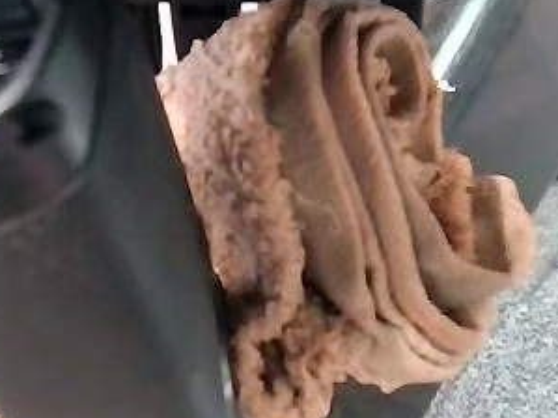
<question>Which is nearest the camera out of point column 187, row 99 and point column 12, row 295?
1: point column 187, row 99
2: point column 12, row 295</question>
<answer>2</answer>
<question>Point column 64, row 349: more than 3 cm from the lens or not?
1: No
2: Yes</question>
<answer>2</answer>
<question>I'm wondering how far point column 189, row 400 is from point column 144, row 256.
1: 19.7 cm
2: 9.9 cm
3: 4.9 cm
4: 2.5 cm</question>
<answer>4</answer>
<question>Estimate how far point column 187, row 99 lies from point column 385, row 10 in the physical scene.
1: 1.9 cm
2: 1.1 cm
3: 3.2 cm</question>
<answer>3</answer>
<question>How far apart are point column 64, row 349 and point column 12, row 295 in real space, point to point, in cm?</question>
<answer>1.1 cm</answer>
